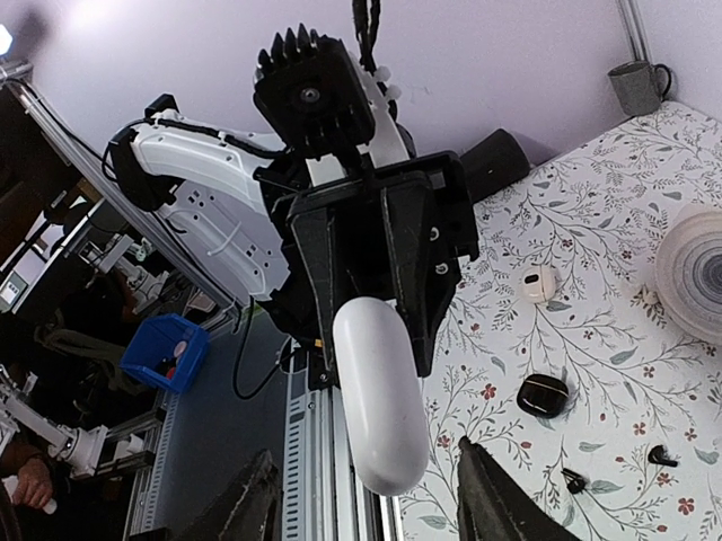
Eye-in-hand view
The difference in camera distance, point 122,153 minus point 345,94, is 22cm.
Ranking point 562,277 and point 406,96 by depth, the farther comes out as point 406,96.
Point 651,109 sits 53cm from the camera.
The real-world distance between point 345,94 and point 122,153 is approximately 34cm.
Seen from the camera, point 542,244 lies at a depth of 51cm.
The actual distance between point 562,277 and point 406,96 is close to 39cm.
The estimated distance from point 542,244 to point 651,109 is 38cm.
